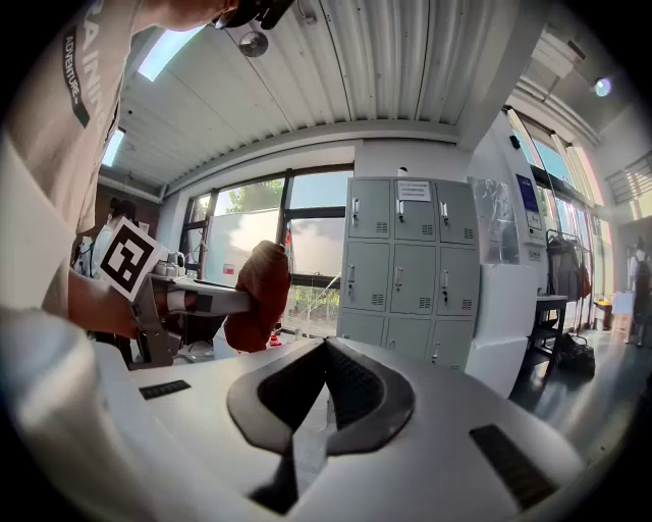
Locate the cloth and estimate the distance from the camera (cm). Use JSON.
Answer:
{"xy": [259, 296], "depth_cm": 17.4}

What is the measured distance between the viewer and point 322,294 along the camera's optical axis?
1699 millimetres

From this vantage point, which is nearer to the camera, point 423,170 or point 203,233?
point 423,170

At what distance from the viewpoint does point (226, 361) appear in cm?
6.4

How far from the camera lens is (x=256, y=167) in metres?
1.898

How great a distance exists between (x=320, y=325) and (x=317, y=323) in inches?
1.65

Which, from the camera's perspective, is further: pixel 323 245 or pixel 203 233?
pixel 203 233

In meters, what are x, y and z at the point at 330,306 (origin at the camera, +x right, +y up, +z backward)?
(0.039, -0.504, -1.664)

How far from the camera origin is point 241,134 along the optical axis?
5.139 feet

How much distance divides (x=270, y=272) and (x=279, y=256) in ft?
0.080

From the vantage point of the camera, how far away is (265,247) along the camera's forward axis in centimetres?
18.5

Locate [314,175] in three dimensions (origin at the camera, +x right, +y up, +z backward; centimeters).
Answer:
(-17.4, 115.7, -193.9)

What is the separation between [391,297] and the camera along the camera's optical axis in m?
0.873

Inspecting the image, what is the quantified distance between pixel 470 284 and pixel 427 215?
518 mm

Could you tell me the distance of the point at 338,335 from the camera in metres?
0.927

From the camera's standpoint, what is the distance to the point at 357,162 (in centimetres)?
147.1

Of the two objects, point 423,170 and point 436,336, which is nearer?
point 436,336

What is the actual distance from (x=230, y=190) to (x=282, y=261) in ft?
9.639
